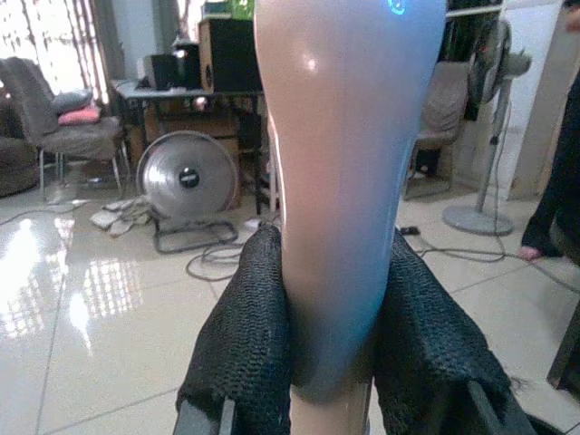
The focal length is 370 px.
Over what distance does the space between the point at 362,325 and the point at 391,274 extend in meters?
0.012

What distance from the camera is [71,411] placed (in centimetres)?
87.8

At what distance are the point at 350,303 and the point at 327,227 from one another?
15mm

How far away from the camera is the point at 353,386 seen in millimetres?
79

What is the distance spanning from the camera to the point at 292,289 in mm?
67

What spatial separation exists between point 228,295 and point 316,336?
1.8 centimetres

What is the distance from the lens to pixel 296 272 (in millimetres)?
65

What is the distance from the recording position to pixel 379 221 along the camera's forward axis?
0.061m

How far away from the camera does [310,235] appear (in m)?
0.061

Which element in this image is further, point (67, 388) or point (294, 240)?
point (67, 388)

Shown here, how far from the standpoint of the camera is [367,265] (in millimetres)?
63

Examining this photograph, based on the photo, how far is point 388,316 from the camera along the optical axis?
0.235ft

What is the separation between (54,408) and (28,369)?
0.178 meters

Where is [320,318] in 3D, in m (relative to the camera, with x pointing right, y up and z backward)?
(0.005, -0.018, -0.067)

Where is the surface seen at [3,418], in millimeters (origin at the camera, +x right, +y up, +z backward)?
(-685, -468, -865)

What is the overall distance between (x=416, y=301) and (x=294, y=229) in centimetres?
2.6

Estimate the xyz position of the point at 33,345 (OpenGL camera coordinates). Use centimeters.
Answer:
(-76.3, -37.0, -106.6)

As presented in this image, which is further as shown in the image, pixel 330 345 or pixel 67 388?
pixel 67 388

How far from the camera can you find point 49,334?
43.53 inches

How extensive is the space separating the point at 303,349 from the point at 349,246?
0.082 ft
